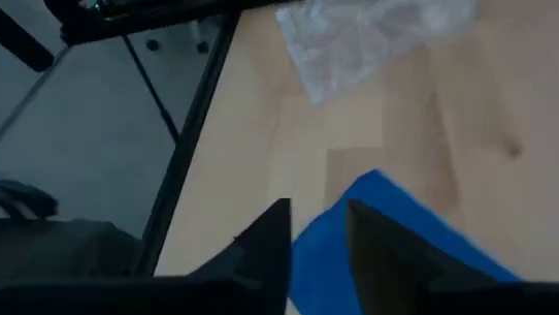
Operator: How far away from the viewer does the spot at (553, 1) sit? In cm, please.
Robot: 28.3 centimetres.
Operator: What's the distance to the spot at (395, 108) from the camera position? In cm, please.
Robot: 26.3 centimetres.
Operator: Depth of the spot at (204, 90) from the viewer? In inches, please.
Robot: 13.7 inches.
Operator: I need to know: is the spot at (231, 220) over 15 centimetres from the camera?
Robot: Yes.
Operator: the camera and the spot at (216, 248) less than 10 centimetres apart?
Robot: No.
